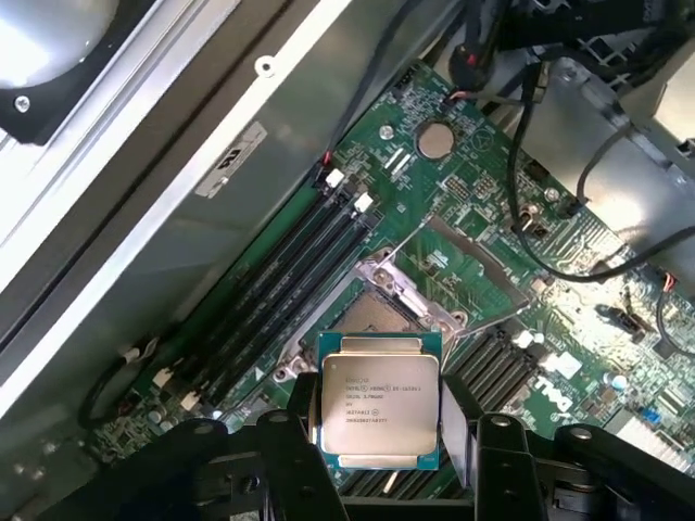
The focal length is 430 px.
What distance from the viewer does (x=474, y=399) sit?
0.12 metres

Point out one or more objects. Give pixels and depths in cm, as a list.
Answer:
- motherboard [508, 230]: 24.5 cm
- cpu [380, 404]: 13.8 cm

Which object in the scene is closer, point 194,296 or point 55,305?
point 55,305

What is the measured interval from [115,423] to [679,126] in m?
0.32

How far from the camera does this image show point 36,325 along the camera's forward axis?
0.328ft

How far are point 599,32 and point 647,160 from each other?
0.281 ft

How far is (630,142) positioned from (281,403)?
0.26 metres

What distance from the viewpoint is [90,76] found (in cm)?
26.4

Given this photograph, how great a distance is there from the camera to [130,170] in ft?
0.32

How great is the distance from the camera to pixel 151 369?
10.03 inches

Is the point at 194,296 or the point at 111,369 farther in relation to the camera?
the point at 194,296

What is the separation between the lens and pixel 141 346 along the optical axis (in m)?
0.23

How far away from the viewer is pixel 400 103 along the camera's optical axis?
24.5 centimetres

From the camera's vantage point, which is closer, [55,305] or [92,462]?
[55,305]

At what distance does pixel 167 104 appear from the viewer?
9.5 cm

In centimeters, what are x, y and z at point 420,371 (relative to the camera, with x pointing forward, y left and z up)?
(13.9, -2.4, -3.5)

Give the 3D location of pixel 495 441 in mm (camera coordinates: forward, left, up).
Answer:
(92, -32, -38)
